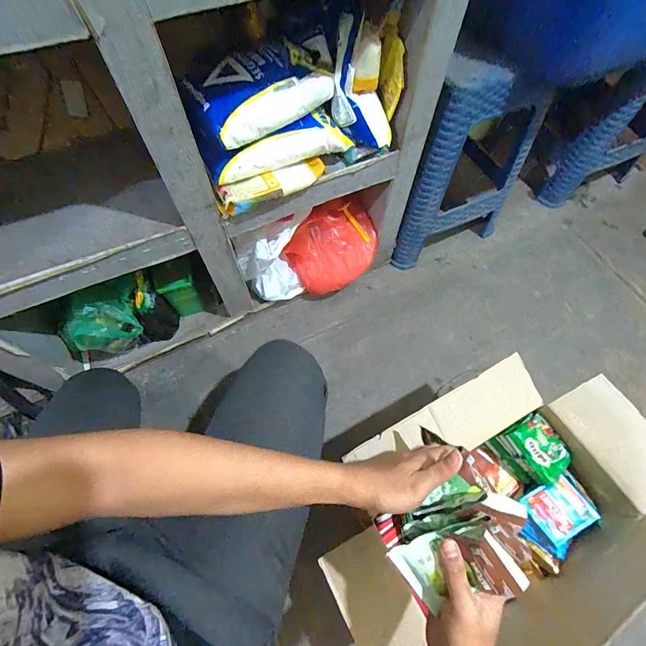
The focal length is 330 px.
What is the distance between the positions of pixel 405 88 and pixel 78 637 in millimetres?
773

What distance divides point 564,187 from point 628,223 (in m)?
0.23

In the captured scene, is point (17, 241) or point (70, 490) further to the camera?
point (17, 241)

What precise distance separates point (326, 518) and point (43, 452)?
0.58 meters

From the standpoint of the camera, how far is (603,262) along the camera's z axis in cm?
99.3

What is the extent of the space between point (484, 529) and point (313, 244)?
62.3 centimetres

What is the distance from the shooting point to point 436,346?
0.86m

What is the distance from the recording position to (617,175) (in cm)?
111.1

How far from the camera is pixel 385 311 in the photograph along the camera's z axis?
915 millimetres

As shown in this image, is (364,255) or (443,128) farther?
(364,255)

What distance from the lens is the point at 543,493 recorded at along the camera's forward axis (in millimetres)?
550

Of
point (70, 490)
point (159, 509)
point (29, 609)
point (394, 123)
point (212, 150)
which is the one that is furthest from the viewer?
point (394, 123)

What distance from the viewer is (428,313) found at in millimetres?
915

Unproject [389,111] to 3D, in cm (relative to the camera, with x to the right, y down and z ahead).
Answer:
(12.1, -38.3, 60.6)

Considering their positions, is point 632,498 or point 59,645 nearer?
point 59,645

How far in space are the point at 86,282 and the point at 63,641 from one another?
0.49m

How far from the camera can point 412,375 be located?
0.83 metres

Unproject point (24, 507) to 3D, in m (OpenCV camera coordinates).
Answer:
(-0.224, 0.138, 0.250)

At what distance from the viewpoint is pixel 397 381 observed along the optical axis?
2.708ft

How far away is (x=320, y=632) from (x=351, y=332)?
624 mm

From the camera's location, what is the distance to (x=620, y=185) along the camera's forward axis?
1.12 metres

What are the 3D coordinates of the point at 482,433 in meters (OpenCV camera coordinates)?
(0.264, 0.183, 0.554)

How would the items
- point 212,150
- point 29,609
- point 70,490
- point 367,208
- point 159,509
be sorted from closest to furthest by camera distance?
point 29,609 < point 70,490 < point 159,509 < point 212,150 < point 367,208
